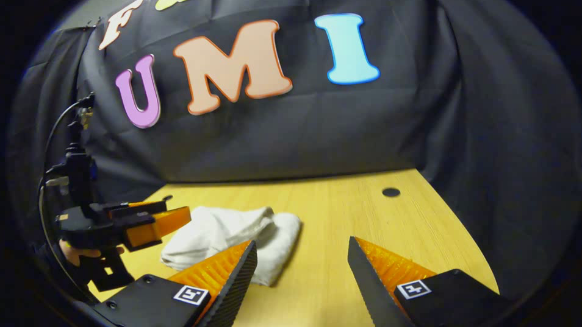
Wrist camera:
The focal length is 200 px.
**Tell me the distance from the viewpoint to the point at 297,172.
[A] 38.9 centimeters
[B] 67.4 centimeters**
B

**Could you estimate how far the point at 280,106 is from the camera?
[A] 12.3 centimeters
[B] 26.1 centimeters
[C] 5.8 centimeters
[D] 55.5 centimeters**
D

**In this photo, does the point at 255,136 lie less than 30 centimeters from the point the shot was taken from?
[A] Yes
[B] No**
B

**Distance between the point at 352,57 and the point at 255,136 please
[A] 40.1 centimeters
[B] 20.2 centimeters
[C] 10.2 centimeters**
A

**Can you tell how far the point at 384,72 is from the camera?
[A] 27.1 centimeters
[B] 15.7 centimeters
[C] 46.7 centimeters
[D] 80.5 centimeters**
C

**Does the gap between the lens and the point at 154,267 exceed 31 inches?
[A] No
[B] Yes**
A

